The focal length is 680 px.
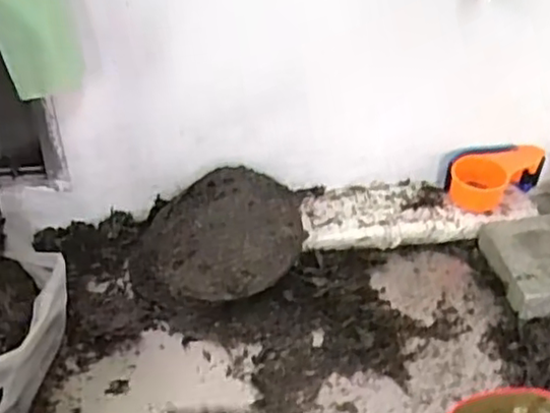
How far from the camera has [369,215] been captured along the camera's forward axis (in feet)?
3.182

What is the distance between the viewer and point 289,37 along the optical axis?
3.572 ft

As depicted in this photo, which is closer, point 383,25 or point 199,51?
point 383,25

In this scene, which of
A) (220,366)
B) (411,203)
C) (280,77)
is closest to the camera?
(220,366)

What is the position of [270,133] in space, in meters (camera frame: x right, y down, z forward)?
(-0.006, -0.113, 1.052)

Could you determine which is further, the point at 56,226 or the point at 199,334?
the point at 56,226

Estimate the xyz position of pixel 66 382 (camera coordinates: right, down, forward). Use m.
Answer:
(-0.239, 0.203, 0.779)

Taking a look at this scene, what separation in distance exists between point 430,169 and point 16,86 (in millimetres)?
589

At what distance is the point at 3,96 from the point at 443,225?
62.4 cm

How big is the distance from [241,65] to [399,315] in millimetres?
542

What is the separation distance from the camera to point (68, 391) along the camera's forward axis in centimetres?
77.2

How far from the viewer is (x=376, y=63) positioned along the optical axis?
111.2 cm

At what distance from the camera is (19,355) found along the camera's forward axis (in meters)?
0.667

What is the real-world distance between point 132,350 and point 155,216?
0.211 meters

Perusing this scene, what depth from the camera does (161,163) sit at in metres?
0.947

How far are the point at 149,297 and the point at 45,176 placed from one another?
23.3cm

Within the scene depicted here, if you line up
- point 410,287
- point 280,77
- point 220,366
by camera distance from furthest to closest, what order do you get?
point 280,77
point 410,287
point 220,366

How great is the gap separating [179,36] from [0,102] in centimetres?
32.5

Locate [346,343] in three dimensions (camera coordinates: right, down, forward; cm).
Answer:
(8.6, 16.6, 82.1)

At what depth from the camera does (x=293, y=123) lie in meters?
1.045

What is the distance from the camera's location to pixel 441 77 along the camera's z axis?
105.9 cm

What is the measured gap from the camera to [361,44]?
3.613ft
